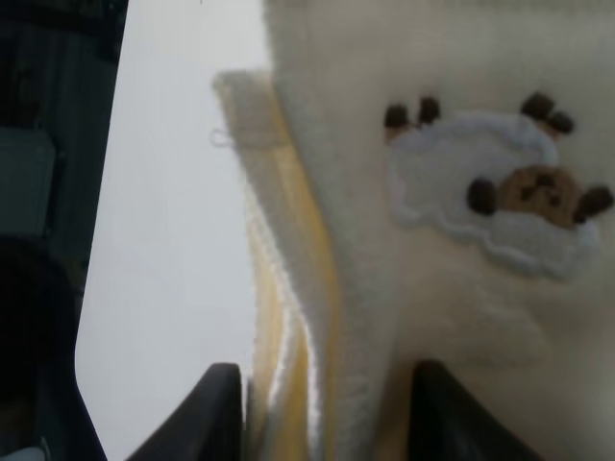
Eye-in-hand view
Query: Tell me if point (105, 434) is nearer to the camera than 300 mm. Yes or no?
Result: No
Query: Tell me if point (112, 438) is nearer to the camera than 1000 mm. Yes or no?
Result: Yes
Query: Not the pixel distance, the real one: how far is point (112, 438) from point (105, 434) (millimetres)? Just the number.
Result: 17
